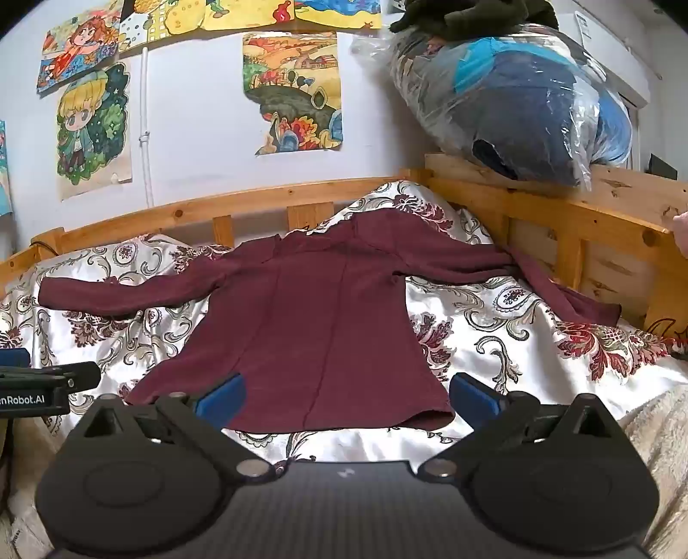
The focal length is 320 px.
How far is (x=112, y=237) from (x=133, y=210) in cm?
9.6

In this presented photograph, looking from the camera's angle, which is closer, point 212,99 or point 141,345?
point 141,345

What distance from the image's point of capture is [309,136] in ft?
2.508

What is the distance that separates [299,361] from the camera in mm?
422

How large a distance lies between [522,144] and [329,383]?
1.422 feet

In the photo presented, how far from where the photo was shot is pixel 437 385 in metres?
0.333

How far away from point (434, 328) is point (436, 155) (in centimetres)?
56.3

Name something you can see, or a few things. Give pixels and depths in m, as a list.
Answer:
- floral satin bedspread (508, 344): 0.333 m

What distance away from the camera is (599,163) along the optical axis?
1.111 ft

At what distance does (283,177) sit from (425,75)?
444mm

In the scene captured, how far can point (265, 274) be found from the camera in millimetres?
588

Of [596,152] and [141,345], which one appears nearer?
[596,152]

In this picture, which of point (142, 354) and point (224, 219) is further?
point (224, 219)

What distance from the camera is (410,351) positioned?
406mm

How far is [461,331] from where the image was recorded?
1.309 feet

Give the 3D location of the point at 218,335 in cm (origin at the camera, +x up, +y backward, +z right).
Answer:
(-5.7, -47.1, -20.3)

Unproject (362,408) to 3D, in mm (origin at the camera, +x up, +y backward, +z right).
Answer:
(-117, -327, 16)

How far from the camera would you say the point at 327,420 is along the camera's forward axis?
316mm
